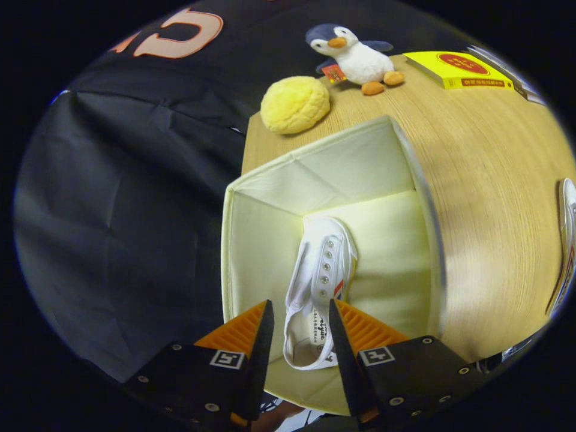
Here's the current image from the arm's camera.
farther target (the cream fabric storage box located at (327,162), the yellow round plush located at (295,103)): yellow round plush
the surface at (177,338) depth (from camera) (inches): 21.2
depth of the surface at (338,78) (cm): 32.0
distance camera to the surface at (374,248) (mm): 249
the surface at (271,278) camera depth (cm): 23.1
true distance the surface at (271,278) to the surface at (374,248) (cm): 14.6
